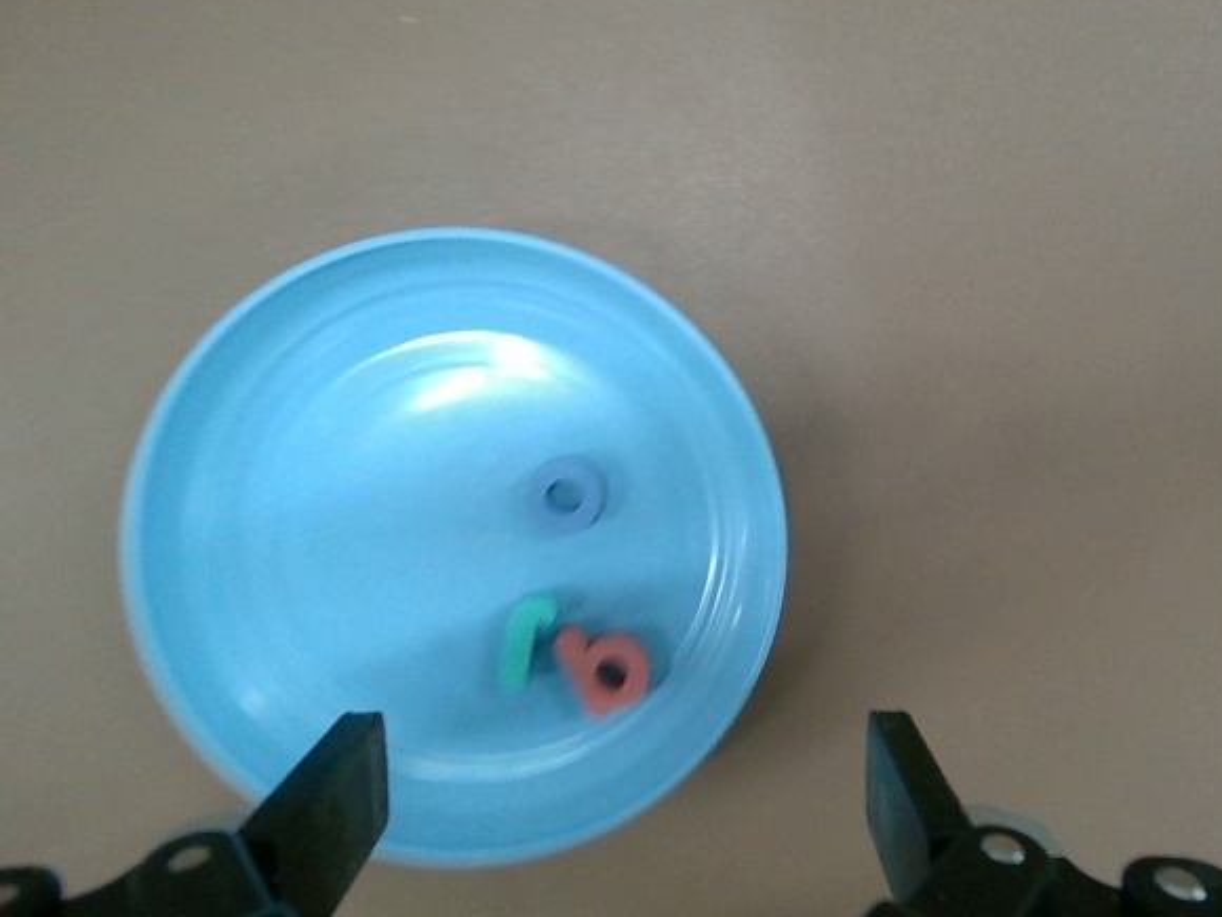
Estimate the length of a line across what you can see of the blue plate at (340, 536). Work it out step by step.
True size ≈ 19.9 cm
Edge pixels: (159, 403), (753, 681)
Apparent size = √((753 − 159)² + (681 − 403)²) = 656 px
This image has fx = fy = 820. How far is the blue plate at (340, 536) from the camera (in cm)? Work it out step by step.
Depth = focal length × true size ÷ apparent size = 820 × 19.9 ÷ 656 = 24.9 cm
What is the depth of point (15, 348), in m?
0.255
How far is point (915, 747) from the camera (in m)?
0.133
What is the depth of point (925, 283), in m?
0.278
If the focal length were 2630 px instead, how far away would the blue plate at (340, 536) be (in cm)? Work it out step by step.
Depth = focal length × true size ÷ apparent size = 2630 × 19.9 ÷ 656 = 79.8 cm
